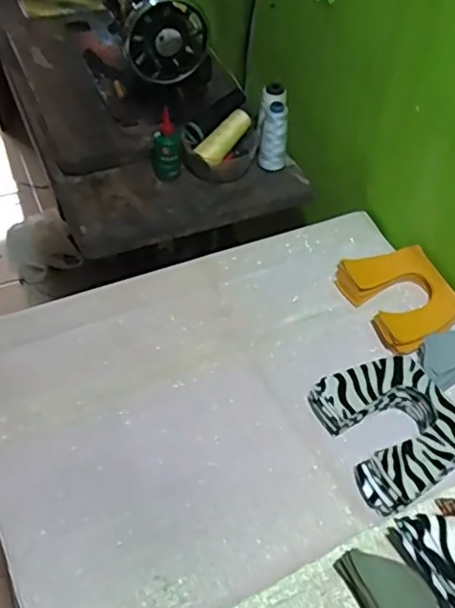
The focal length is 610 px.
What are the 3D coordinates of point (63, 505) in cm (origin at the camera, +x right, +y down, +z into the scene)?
(-16.6, 20.4, 63.4)

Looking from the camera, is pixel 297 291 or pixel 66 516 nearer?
pixel 66 516

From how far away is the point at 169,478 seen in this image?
660mm

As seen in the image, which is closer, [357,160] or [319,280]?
[319,280]

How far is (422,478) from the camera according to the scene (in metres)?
0.615

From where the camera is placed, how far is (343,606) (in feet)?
1.884

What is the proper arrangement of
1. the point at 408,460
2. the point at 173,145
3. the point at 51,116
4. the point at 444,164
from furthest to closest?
1. the point at 51,116
2. the point at 173,145
3. the point at 444,164
4. the point at 408,460

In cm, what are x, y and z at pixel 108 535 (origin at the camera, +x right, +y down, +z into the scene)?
(-11.8, 23.1, 61.9)

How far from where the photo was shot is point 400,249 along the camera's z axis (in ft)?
2.772

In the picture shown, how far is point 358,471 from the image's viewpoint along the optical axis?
2.136 ft

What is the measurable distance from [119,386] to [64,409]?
2.65 inches

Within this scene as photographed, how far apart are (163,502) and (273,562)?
0.128m

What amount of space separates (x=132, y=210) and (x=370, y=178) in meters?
0.368

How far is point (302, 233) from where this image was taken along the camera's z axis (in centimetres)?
89.0

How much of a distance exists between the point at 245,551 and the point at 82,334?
32.9 centimetres

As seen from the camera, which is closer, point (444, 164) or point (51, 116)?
point (444, 164)

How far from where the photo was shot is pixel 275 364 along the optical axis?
76.2 centimetres

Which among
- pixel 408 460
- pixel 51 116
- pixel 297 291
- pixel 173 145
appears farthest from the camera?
pixel 51 116

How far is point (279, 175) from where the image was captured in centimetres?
98.6

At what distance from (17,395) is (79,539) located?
0.605ft

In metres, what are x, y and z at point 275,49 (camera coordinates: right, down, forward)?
(0.084, -0.444, 1.039)

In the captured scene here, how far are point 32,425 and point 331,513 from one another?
0.339 m

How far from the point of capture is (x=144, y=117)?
1053 millimetres
